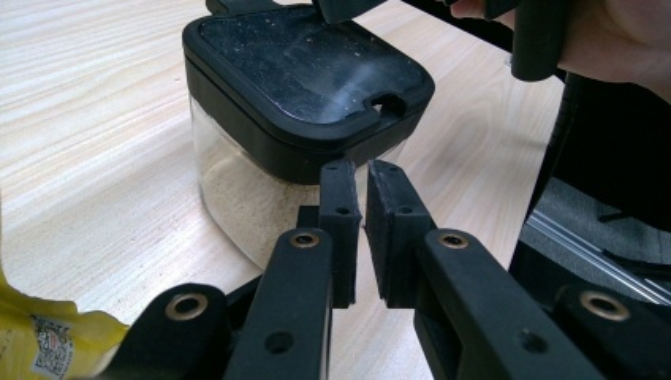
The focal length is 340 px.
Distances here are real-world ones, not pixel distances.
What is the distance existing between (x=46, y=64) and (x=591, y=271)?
134.9cm

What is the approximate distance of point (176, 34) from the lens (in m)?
0.274

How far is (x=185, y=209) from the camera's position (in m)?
0.170

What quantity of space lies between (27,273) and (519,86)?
0.407m

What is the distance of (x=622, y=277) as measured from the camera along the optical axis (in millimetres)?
1079

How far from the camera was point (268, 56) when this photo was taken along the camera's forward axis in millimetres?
121

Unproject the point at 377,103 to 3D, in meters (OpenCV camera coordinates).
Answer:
(0.015, -0.031, 0.122)

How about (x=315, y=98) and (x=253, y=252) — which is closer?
(x=315, y=98)

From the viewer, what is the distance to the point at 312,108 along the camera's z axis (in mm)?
105

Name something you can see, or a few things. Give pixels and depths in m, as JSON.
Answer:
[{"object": "lid", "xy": [301, 72], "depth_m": 0.119}]

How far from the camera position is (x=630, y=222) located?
4.196 feet

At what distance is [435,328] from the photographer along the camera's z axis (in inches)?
2.68

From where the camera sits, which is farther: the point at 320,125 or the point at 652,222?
the point at 652,222

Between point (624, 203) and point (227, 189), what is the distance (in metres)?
1.435

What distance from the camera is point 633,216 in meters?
1.162

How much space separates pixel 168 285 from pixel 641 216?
4.898 feet

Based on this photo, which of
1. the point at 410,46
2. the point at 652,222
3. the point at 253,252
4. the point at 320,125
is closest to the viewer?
the point at 320,125

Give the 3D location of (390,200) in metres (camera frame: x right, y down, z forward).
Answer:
(0.013, 0.002, 0.082)
